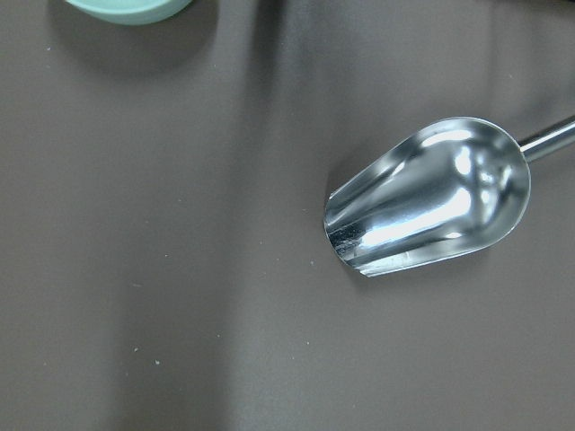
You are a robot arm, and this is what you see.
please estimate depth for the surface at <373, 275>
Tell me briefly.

Approximately 33.2 centimeters.

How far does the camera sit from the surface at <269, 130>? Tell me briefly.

Maybe 33.4 centimeters.

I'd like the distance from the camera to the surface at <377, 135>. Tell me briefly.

It's 33.9 centimeters away.

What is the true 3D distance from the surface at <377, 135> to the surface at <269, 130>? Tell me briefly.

Just about 8.9 centimeters.

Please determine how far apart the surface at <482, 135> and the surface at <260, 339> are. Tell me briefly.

About 22.9 centimeters apart.

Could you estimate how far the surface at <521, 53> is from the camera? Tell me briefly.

Somewhere near 34.6 centimeters.

